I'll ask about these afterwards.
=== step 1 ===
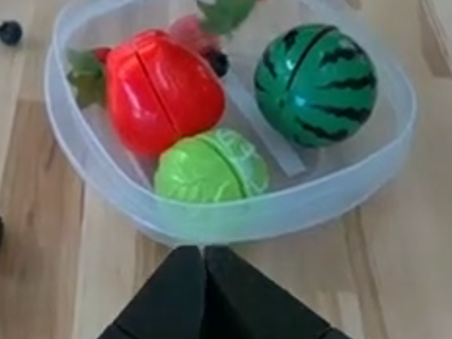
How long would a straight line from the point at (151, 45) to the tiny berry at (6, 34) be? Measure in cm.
about 12.0 centimeters
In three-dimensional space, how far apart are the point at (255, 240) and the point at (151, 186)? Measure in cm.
about 6.0 centimeters
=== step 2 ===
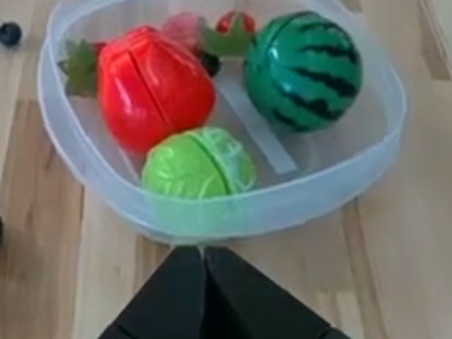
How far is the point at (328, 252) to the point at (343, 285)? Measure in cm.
about 1.9 centimeters
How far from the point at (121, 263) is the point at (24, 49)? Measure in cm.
about 16.3 centimeters
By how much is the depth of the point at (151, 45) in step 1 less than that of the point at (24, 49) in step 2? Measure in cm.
6.6 centimeters
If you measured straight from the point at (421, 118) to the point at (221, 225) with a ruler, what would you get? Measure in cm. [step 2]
about 16.5 centimeters
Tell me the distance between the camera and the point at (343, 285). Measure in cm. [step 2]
about 31.1 centimeters
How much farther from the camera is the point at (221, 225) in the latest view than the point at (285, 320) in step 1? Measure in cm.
20.6 centimeters
